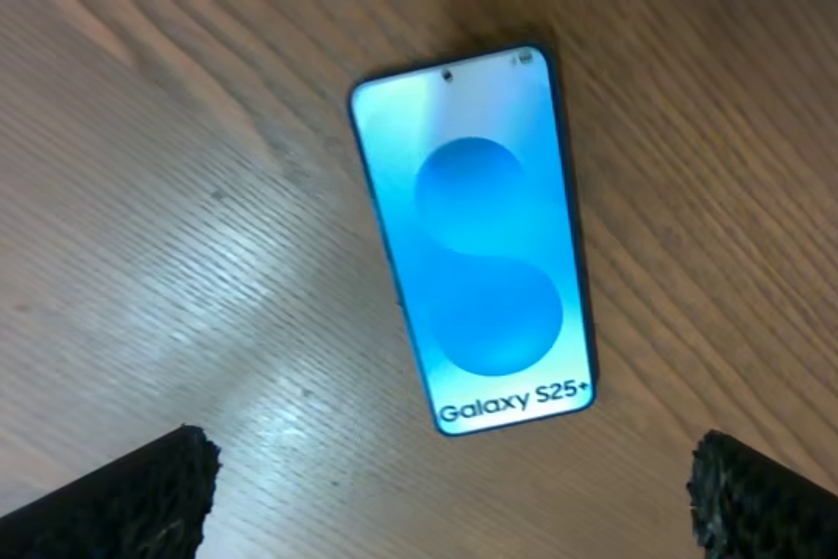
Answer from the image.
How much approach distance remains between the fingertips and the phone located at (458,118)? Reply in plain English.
About 12.2 cm.

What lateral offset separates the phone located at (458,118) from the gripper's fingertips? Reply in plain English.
I'd say 0.1 cm right.

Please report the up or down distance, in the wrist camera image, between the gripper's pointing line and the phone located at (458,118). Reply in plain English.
That's 4.4 cm up, gripper frame.

